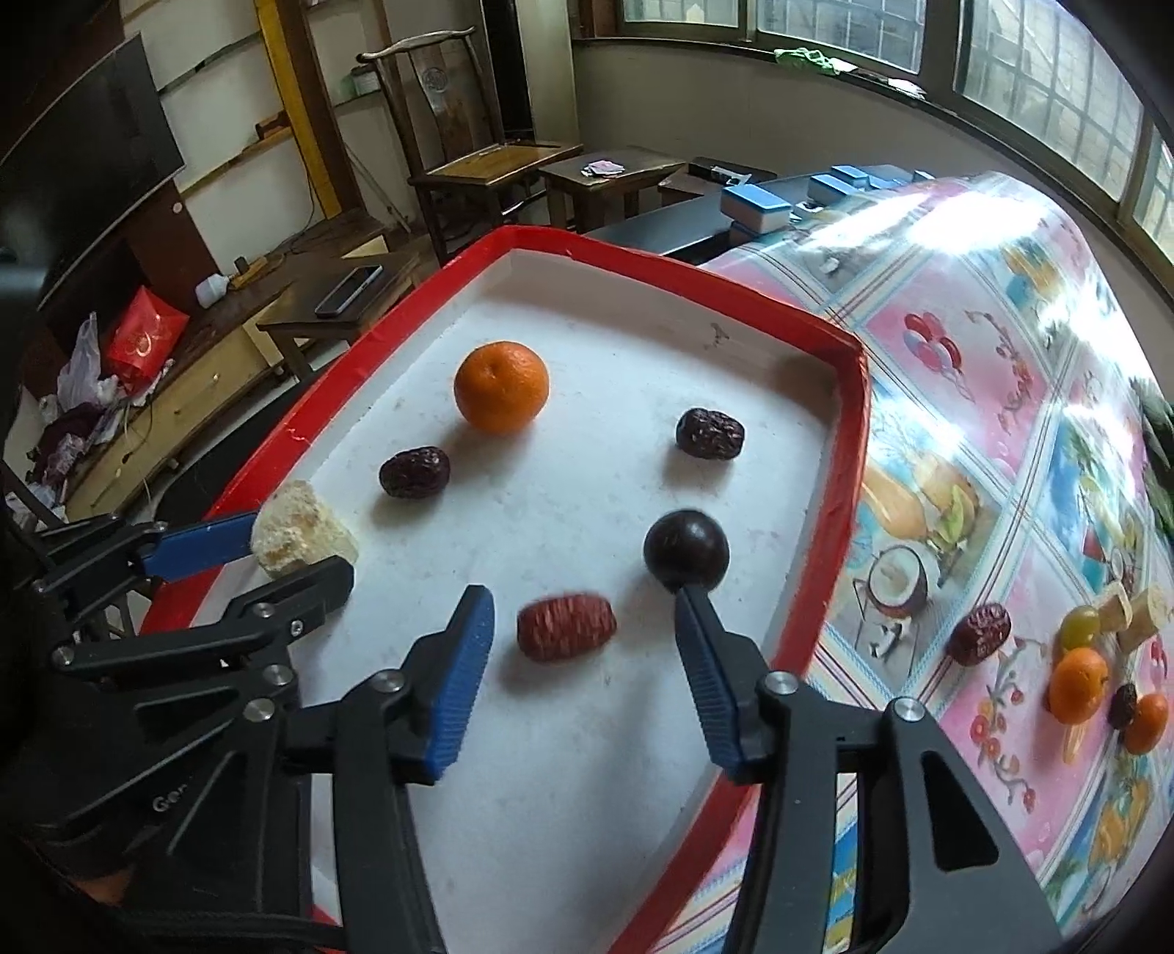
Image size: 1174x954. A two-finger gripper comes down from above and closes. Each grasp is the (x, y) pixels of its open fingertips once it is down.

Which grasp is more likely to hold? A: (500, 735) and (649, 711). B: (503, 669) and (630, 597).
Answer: B

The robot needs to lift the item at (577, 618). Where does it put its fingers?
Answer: [[555, 573], [582, 696]]

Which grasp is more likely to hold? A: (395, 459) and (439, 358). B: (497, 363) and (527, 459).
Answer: B

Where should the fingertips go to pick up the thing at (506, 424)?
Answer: [[425, 429], [578, 374]]

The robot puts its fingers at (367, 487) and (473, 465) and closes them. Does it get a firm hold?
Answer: Yes

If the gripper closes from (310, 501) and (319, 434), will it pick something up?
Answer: No

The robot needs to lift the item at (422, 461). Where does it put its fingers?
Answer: [[418, 445], [419, 529]]

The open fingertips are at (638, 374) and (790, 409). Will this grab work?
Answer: No

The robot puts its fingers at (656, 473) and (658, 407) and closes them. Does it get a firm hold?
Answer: No

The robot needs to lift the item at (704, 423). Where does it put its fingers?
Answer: [[623, 420], [788, 462]]

